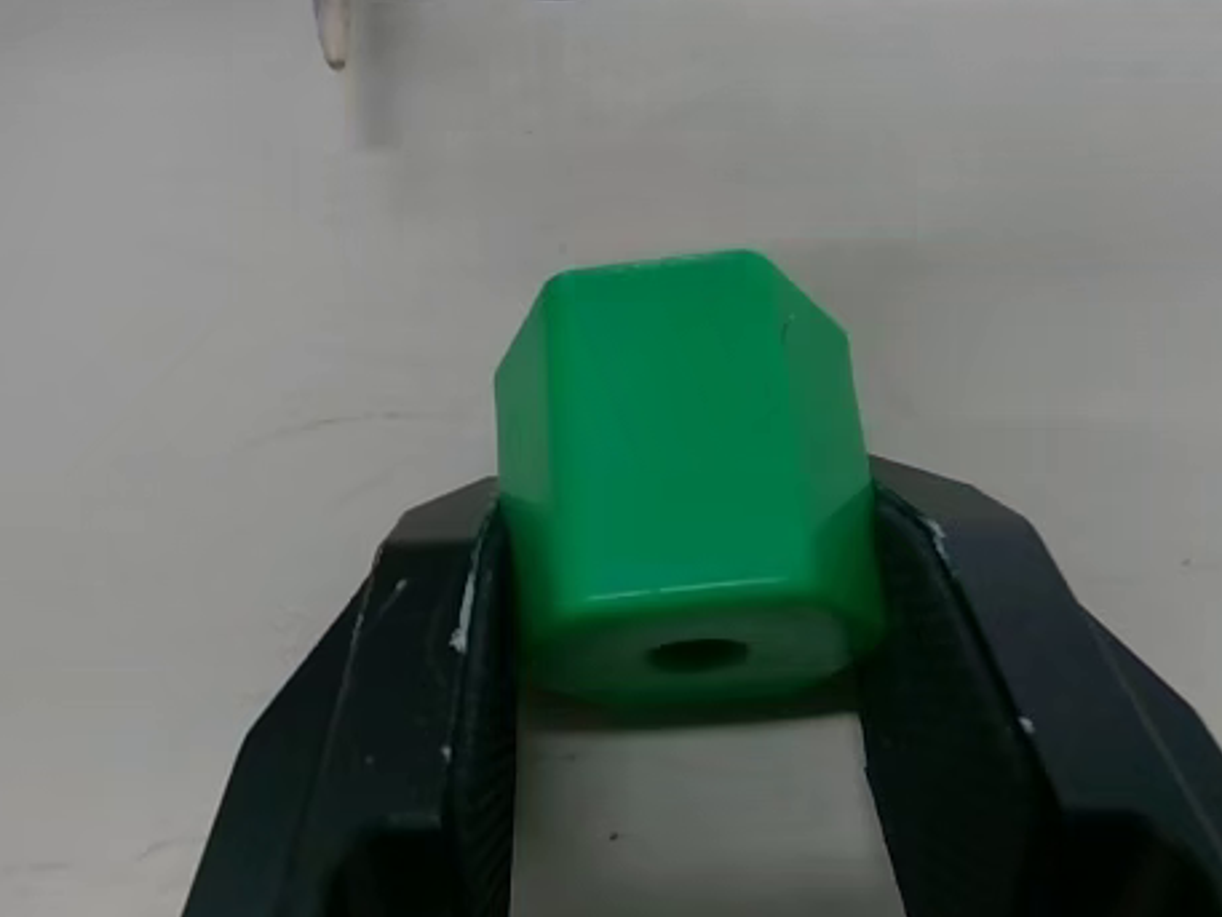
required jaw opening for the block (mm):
29
